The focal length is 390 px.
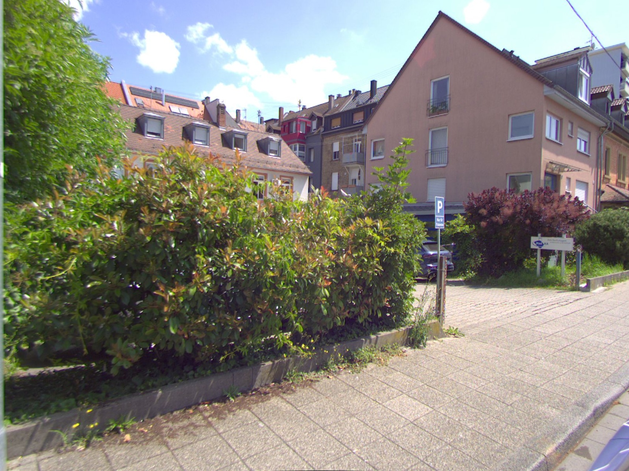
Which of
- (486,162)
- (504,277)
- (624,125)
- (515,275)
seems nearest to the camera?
(515,275)

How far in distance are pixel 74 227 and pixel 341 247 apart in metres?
2.21

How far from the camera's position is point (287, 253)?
3.13m

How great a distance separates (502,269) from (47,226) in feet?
37.7

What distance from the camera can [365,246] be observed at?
12.1 ft

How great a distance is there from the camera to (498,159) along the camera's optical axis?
19030 millimetres

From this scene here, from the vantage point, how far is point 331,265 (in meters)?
3.69

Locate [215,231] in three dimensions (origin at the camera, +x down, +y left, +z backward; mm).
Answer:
(-29, 693, -2755)

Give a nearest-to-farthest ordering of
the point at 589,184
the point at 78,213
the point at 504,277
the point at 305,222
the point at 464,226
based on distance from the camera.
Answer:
the point at 78,213, the point at 305,222, the point at 504,277, the point at 464,226, the point at 589,184

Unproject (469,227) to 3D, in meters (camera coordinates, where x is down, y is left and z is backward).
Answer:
(-0.28, -5.76, -14.35)

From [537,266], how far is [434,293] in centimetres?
345

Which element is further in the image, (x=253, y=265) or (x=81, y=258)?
(x=253, y=265)

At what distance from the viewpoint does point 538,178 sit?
17.6 meters

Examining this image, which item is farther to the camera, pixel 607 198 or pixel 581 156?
pixel 607 198

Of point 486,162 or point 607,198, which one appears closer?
point 486,162

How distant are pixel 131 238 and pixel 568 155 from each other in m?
22.3

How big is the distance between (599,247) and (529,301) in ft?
25.6

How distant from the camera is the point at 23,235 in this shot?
2534mm

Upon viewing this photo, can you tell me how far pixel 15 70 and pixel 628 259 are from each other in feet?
52.2

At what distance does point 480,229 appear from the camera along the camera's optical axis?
12.3 metres

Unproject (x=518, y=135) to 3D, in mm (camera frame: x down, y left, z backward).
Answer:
(-4604, -9754, -18381)

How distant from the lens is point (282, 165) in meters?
29.6

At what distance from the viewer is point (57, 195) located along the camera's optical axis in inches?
109
